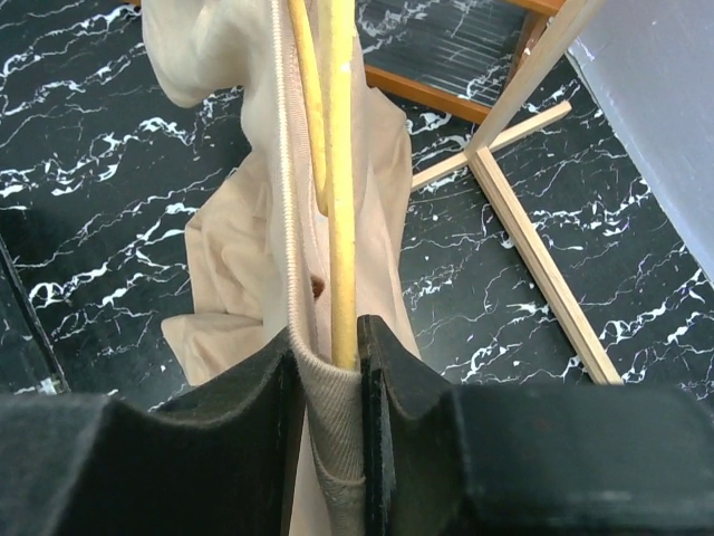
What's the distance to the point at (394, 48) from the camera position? Approx. 54.1 centimeters
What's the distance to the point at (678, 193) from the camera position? Approx. 51.6 centimeters
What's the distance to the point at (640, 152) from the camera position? Approx. 53.5 centimeters
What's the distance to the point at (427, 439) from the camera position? Approx. 4.5 centimeters
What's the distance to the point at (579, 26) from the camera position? Approx. 28.7 centimeters
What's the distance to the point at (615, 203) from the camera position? Approx. 52.8 centimeters
